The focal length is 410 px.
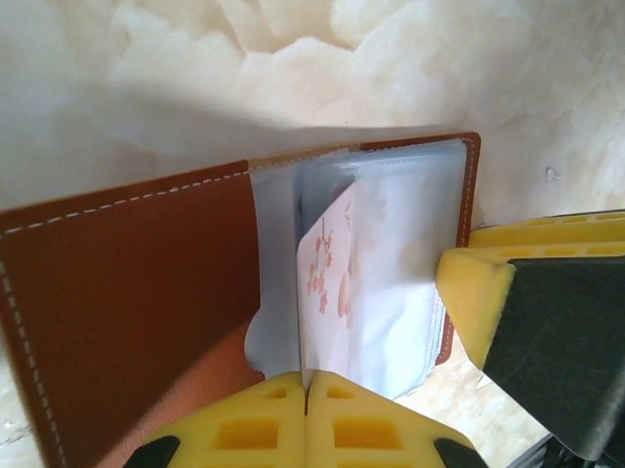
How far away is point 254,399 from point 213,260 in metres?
0.044

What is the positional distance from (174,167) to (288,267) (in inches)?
1.71

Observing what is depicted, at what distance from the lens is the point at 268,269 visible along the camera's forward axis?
11.9 centimetres

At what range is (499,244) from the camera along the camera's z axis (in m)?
0.166

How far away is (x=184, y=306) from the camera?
10.7cm

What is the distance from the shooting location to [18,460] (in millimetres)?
99

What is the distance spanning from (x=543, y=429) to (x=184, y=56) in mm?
355

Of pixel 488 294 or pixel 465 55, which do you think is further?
pixel 465 55

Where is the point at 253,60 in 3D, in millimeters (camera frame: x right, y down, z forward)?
(-15, -44, 104)

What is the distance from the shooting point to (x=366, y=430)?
0.234ft

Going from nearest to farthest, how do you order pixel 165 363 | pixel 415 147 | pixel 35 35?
pixel 35 35
pixel 165 363
pixel 415 147

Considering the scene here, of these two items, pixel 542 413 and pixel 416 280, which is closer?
pixel 542 413

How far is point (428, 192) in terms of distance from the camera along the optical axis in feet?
0.450

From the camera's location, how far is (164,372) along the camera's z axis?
0.108m

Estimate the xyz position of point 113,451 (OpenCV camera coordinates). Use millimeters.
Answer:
(-54, 59, 107)

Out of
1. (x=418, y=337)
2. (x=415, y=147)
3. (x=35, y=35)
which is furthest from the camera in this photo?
(x=418, y=337)

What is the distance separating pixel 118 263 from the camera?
9.5 cm

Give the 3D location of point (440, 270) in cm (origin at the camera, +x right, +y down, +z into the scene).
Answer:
(4.6, 1.3, 14.9)

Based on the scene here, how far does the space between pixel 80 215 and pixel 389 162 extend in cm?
8.3

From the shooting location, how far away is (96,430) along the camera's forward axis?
4.05 inches

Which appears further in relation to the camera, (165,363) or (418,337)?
(418,337)

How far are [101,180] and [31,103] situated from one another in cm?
2.0

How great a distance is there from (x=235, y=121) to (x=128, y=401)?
0.078 meters
